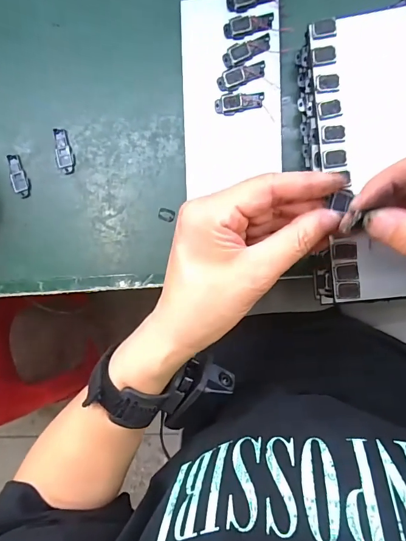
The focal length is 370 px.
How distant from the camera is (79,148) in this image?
0.335 metres

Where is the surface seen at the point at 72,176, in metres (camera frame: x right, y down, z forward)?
(-0.118, -0.085, 0.337)

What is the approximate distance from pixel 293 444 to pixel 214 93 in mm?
271

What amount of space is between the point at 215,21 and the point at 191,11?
0.023 meters

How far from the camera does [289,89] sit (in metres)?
0.307

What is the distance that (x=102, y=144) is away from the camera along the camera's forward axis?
0.333 metres

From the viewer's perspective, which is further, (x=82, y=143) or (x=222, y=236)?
(x=82, y=143)

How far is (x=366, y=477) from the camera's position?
8.25 inches

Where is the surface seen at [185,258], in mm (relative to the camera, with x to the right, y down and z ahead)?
(-10, -7, 211)

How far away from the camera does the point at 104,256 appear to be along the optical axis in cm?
33.7

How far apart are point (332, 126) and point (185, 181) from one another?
0.409 feet

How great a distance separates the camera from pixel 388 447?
0.223 meters

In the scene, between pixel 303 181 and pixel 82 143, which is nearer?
pixel 303 181

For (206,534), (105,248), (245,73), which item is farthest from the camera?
(105,248)

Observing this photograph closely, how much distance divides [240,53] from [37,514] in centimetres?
38.3

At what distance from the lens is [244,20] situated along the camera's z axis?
302 millimetres

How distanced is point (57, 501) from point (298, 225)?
0.264 meters

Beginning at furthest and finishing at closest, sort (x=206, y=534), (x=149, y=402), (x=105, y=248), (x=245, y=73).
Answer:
(x=105, y=248), (x=245, y=73), (x=149, y=402), (x=206, y=534)

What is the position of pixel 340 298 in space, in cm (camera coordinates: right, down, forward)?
(10.1, 2.1, 27.5)

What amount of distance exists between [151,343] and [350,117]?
21.0 centimetres

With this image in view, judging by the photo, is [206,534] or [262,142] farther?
[262,142]

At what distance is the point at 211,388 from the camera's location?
0.268 m

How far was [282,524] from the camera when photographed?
192 millimetres
